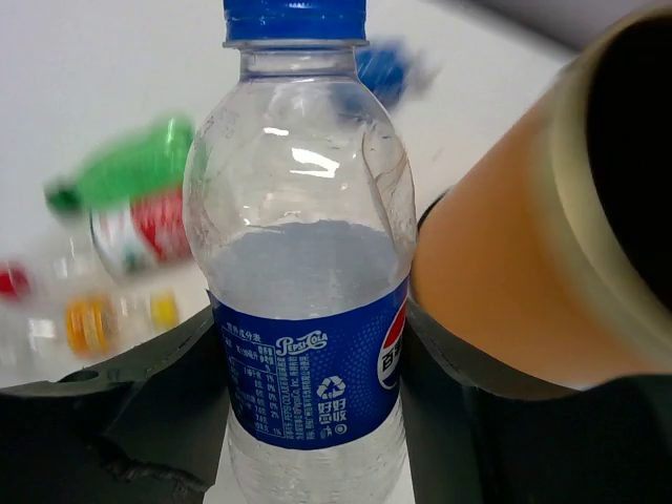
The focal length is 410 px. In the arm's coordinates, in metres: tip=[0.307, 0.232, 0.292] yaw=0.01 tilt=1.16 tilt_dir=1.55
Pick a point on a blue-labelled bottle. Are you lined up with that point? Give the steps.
Blue-labelled bottle: pixel (305, 263)
Spot straight below the gripper: (318, 304)
Offset right in the image: about -0.006 m
Offset up in the image: about 0.000 m
Image right, in the arm's axes = (cos(yaw), sin(yaw)) = (cos(0.01), sin(0.01)) = (1.000, 0.010)
Image up, in the arm's axes = (-sin(yaw), cos(yaw)) = (-0.010, 1.000)
Move = offset right * image right + offset up * image up = -0.006 * (1.000, 0.010) + 0.000 * (-0.010, 1.000) = (-0.006, 0.000) m
New position = tip + move = (0.307, 0.232) + (-0.006, 0.000) = (0.301, 0.232) m
Length of the move = sqrt((-0.006)^2 + 0.000^2) = 0.006 m
Lined up (within 0.02 m)? 0.006 < 0.02, so yes
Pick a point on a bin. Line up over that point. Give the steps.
Bin: pixel (494, 273)
Spot straight below the gripper: (318, 304)
Offset right in the image: about 0.121 m
Offset up in the image: about 0.041 m
Image right, in the arm's axes = (cos(yaw), sin(yaw)) = (cos(0.01), sin(0.01)) = (1.000, 0.010)
Image up, in the arm's axes = (-sin(yaw), cos(yaw)) = (-0.010, 1.000)
Move = offset right * image right + offset up * image up = 0.121 * (1.000, 0.010) + 0.041 * (-0.010, 1.000) = (0.121, 0.042) m
New position = tip + move = (0.307, 0.232) + (0.121, 0.042) = (0.428, 0.274) m
Length of the move = sqrt(0.121^2 + 0.042^2) = 0.128 m
Lined up before the move (within 0.02 m)? 0.128 >= 0.02, so no
